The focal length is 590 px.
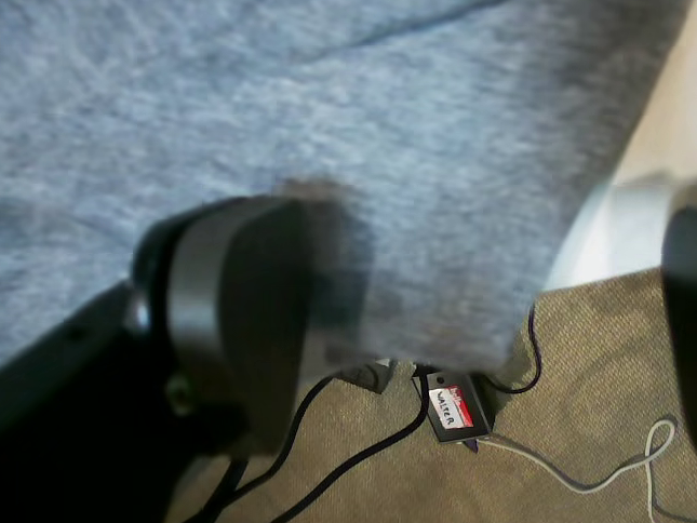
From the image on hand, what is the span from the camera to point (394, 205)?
0.131 meters

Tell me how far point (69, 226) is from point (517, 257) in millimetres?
101

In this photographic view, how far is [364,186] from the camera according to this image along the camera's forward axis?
5.22 inches

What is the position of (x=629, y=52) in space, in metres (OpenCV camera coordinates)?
(0.052, -0.040, 0.105)

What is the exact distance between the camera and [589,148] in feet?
0.371

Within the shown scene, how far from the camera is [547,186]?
11.8cm

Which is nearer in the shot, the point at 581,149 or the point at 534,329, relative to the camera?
the point at 581,149

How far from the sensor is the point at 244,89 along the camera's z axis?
0.137m

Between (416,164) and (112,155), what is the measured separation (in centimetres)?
7.2

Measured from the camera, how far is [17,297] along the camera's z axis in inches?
6.58

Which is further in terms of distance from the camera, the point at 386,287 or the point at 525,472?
the point at 525,472

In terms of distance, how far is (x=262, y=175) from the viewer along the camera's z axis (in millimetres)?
142

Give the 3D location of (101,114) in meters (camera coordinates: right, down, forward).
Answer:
(-0.054, -0.033, 0.151)

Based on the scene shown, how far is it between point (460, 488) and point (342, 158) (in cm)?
97.0

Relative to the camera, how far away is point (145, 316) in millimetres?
78

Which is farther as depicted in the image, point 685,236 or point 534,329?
point 534,329

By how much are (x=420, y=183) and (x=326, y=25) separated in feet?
0.118
